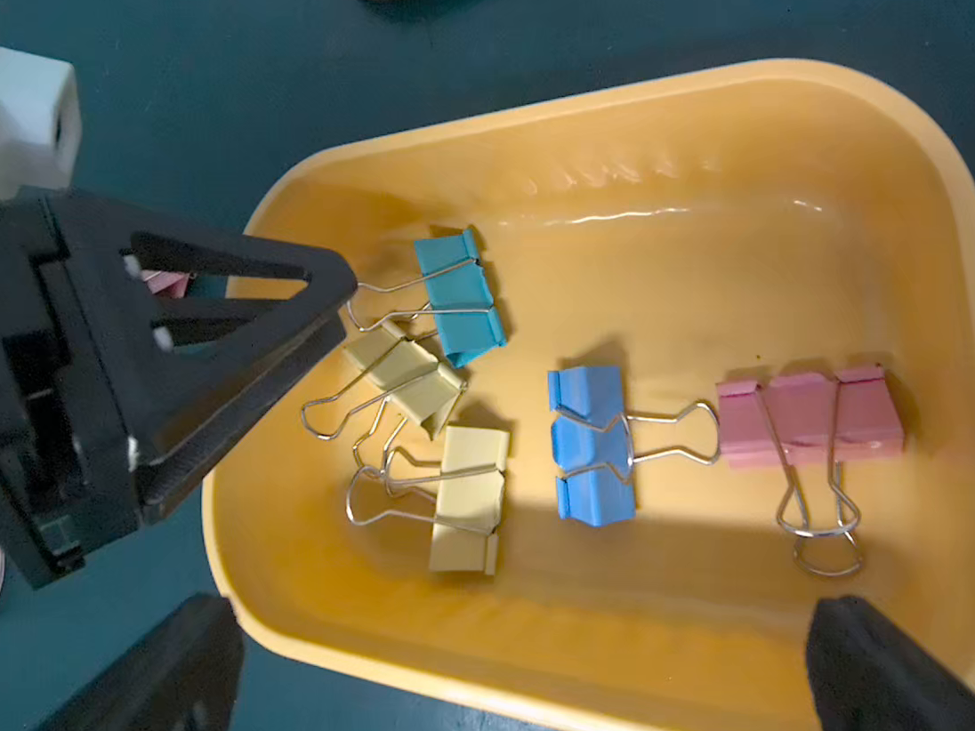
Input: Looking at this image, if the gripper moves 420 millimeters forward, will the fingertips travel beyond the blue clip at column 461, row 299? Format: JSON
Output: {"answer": true}
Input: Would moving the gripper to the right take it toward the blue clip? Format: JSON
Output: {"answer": false}
